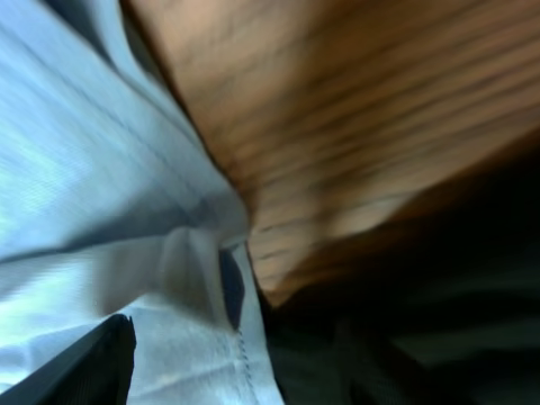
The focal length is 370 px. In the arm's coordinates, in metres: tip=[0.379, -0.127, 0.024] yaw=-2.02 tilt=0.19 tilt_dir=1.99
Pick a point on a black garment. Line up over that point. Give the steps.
Black garment: at (469, 332)
Where the gripper would land: (243, 264)
Gap right in the image ~ 0.062 m
Gap up in the image ~ 0.000 m
Image right, in the arm's axes = (cos(yaw), sin(yaw)) = (cos(-2.02), sin(-2.02)) = (-0.434, -0.901)
Image up, in the arm's axes = (-sin(yaw), cos(yaw)) = (0.901, -0.434)
Move = gap right * image right + gap up * image up = 0.062 * (-0.434, -0.901) + 0.000 * (0.901, -0.434) = (-0.027, -0.056) m
Goal = tip + move = (0.379, -0.127) + (-0.027, -0.056) = (0.352, -0.183) m
Length of the move = sqrt((-0.027)**2 + (-0.056)**2) = 0.062 m
Lined up before the move (within 0.02 m)? 0.062 >= 0.02, so no
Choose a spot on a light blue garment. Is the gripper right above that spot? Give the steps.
Light blue garment: at (60, 208)
Where the gripper would land: (243, 264)
Gap right in the image ~ -0.059 m
Gap up in the image ~ 0.016 m
Image right, in the arm's axes = (cos(yaw), sin(yaw)) = (cos(-2.02), sin(-2.02)) = (-0.434, -0.901)
Image up, in the arm's axes = (-sin(yaw), cos(yaw)) = (0.901, -0.434)
Move = gap right * image right + gap up * image up = -0.059 * (-0.434, -0.901) + 0.016 * (0.901, -0.434) = (0.040, 0.046) m
Goal = tip + move = (0.379, -0.127) + (0.040, 0.046) = (0.419, -0.081) m
Length of the move = sqrt(0.040**2 + 0.046**2) = 0.061 m
Lined up (within 0.02 m)? 0.061 >= 0.02, so no
